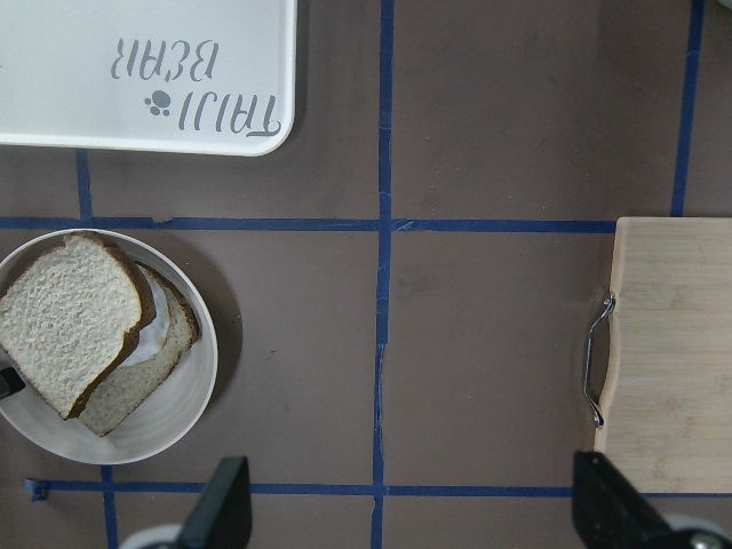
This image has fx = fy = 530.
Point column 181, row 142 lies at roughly 0.423 m from the camera.
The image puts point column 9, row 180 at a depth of 0.432 m.
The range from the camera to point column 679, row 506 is 0.477 m.
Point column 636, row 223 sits 0.421 m from the camera.
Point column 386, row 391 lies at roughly 0.461 m from the camera.
